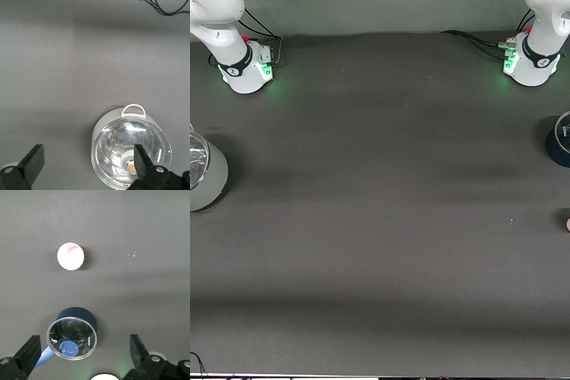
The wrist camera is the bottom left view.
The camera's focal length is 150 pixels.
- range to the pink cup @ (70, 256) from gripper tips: 32 centimeters
